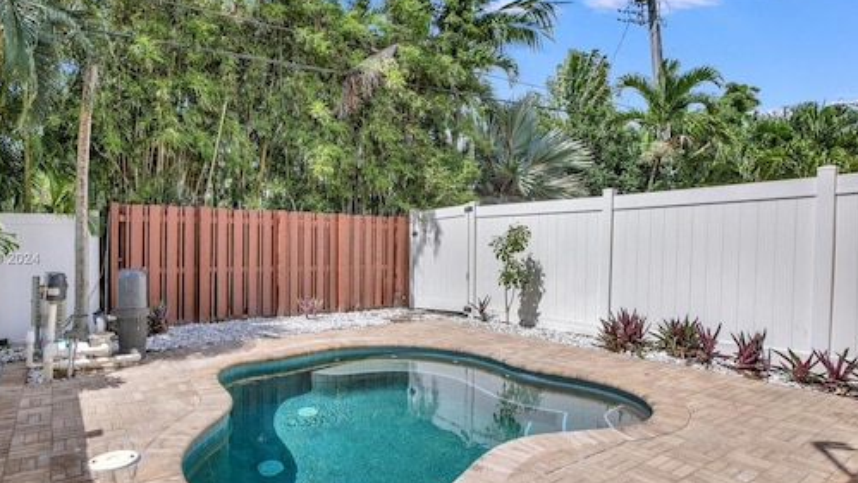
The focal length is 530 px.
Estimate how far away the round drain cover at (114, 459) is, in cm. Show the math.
Opposite edges: (88, 465), (140, 455)
Actual size ≈ 33.4 cm
Size in the image = √((140 − 88)² + (465 − 455)²) = 53 px
Depth = focal length × actual size / size in the image = 530 × 33.4 / 53 = 334.0 cm
